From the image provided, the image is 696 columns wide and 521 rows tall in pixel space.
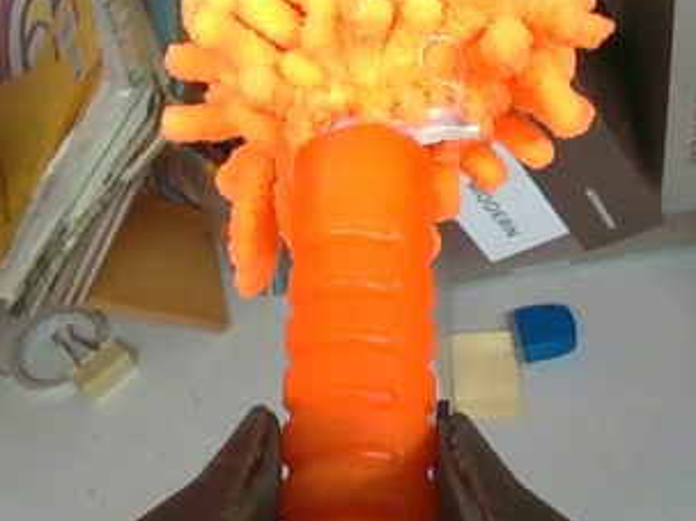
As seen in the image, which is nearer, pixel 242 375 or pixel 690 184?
pixel 690 184

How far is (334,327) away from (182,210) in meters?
0.75

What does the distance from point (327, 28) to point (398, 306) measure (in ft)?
0.16

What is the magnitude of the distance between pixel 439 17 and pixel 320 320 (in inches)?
2.09

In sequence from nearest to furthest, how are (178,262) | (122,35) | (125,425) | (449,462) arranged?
(449,462)
(122,35)
(125,425)
(178,262)

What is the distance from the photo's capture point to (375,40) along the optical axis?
15.1cm

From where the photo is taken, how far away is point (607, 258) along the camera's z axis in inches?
29.95

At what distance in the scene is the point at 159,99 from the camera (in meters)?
0.57

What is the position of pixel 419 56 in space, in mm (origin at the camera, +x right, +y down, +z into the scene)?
(12, -33, 151)

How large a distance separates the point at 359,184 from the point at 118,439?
0.65 m

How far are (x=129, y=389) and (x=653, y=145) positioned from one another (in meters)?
0.50

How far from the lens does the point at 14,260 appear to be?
65.7 centimetres

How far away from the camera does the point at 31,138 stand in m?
0.67

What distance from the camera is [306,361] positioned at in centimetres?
13.8

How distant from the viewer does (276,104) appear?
0.16 m

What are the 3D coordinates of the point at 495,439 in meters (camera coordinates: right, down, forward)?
(0.110, 0.135, 0.669)

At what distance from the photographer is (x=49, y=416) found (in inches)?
30.64

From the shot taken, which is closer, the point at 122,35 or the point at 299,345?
the point at 299,345

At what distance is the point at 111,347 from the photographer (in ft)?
2.58

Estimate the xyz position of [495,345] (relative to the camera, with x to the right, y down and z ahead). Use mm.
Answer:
(117, 68, 715)

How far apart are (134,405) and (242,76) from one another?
0.65 metres

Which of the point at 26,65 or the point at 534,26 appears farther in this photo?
the point at 26,65

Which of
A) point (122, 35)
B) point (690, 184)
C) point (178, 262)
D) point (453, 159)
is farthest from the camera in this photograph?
point (178, 262)
